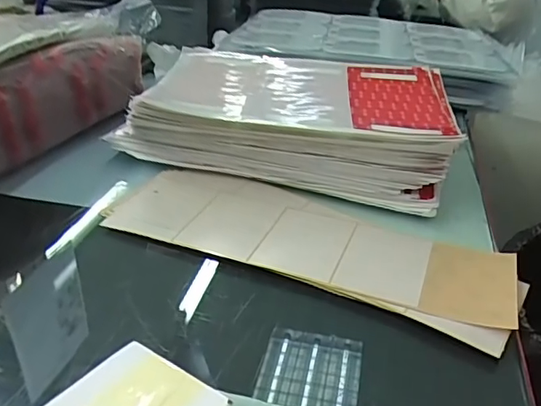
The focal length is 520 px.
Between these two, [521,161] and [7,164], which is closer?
[7,164]

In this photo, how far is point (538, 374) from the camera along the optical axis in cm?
58.1

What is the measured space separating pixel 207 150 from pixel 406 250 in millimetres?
220

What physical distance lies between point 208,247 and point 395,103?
0.860ft

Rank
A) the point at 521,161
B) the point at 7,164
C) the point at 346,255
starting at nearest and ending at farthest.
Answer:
1. the point at 346,255
2. the point at 7,164
3. the point at 521,161

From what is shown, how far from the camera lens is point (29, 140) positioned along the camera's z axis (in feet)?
1.795

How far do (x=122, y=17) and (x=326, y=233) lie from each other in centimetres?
40.1

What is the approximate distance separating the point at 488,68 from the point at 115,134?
523 millimetres

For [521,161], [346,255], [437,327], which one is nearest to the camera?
[437,327]

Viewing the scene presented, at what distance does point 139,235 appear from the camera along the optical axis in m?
0.443

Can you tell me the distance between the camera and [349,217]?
1.551 feet

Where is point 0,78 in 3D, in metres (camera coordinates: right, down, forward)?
(-0.252, -0.116, 0.504)

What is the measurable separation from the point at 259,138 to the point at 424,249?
0.598 feet

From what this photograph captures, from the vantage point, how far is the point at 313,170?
1.643 ft

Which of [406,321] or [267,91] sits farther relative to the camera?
[267,91]

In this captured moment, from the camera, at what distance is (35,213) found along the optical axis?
1.817ft

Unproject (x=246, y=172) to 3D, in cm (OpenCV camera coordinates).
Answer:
(-2.3, -3.1, 52.3)

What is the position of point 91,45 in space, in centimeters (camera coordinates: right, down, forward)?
(-20.5, -18.1, 61.5)

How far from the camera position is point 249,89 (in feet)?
1.874

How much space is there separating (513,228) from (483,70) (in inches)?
40.39

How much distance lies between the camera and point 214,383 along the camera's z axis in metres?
0.318

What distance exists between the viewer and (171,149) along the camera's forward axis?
0.538 meters

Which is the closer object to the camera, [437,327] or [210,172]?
[437,327]
